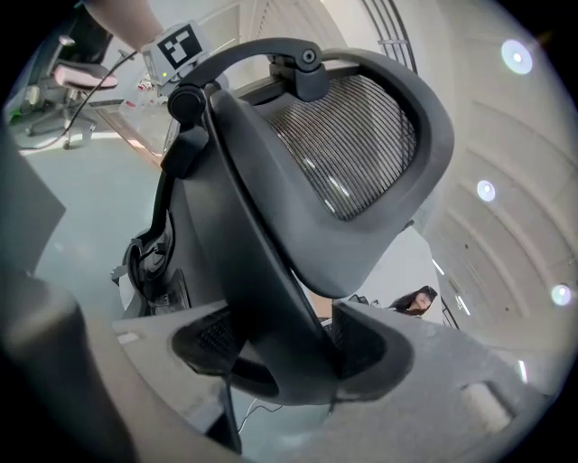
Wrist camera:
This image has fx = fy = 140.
Q: what depth is pixel <388, 265> at
Use a full sentence.
A: The depth at pixel <388, 265> is 3.24 m.
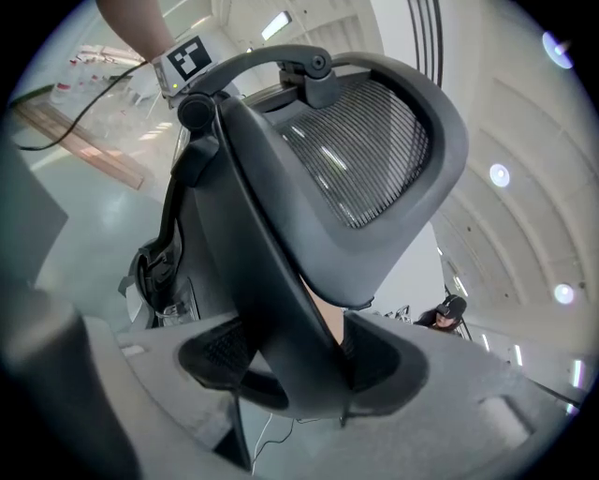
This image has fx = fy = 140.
Q: what depth is pixel <420, 300> at
Use a full sentence.
A: The depth at pixel <420, 300> is 2.54 m.
